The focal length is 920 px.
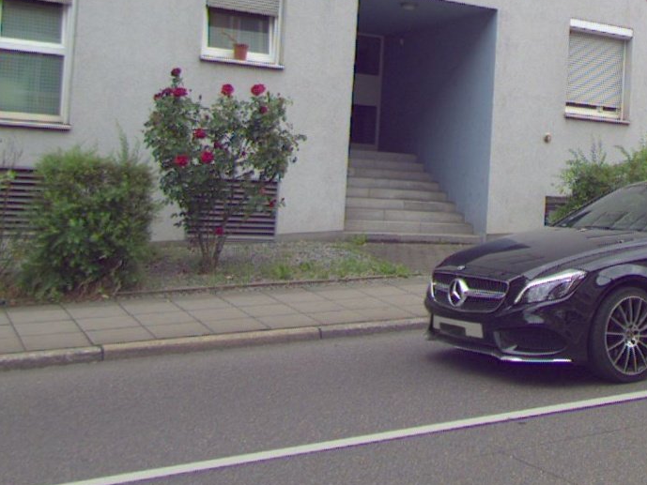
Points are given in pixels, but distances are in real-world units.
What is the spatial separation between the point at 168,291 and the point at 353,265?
2.59 meters

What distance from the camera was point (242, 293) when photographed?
31.9ft

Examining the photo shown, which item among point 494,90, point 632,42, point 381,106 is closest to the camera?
point 494,90

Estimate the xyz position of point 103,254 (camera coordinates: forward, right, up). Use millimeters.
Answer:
(10190, -2275, -94)

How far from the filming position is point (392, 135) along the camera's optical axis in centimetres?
1759

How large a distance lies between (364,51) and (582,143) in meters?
5.47

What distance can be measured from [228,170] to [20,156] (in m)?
2.75

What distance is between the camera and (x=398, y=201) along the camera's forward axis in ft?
49.9

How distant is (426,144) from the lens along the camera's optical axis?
646 inches

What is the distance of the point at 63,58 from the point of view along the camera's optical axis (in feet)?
39.8

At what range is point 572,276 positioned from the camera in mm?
6846

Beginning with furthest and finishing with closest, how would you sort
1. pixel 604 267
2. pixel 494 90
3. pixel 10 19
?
pixel 494 90 → pixel 10 19 → pixel 604 267

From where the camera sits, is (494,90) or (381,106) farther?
(381,106)

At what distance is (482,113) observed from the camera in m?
14.7

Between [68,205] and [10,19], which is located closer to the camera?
[68,205]

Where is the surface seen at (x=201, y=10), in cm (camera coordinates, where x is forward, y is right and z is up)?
(1452, -188, 349)

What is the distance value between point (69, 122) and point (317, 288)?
4.24 m

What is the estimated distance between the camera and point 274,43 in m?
13.2

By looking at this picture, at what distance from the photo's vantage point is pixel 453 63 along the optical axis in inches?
612

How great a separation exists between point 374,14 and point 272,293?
8.27 meters

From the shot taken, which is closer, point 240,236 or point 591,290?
point 591,290

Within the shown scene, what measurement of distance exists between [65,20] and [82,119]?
49.1 inches

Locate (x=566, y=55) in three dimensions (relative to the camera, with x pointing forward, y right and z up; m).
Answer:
(15.35, 4.19, 3.08)
